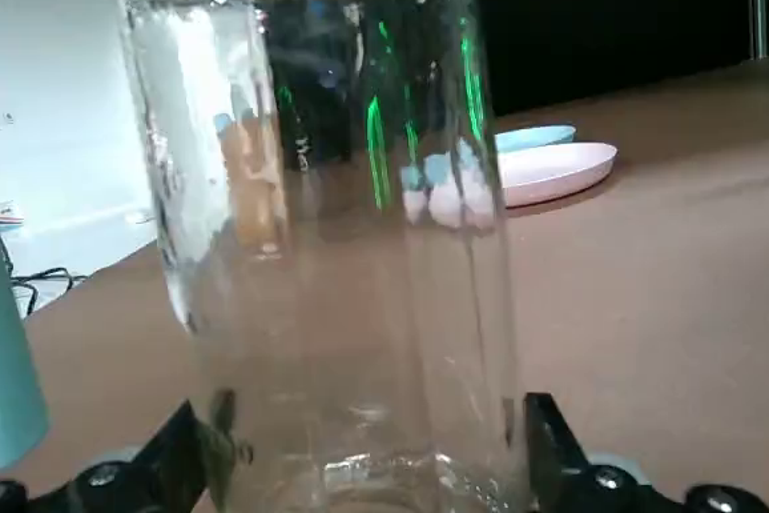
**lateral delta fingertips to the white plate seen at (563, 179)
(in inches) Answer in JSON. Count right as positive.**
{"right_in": 5.5}

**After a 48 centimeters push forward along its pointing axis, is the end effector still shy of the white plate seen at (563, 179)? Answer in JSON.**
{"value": false}

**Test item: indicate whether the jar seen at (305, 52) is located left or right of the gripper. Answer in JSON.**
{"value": "left"}

